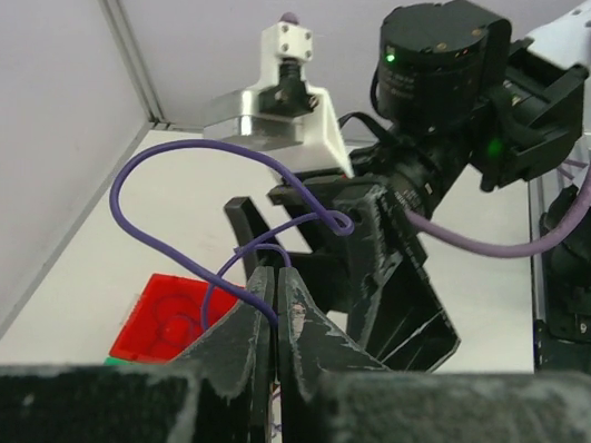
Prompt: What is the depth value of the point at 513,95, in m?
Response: about 0.303m

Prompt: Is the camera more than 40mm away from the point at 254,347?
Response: yes

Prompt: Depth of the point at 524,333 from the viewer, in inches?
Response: about 23.3in

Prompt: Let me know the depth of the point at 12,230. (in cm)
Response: about 71.5cm

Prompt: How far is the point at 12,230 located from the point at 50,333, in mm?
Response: about 171mm

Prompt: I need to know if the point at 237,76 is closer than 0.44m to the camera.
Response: no

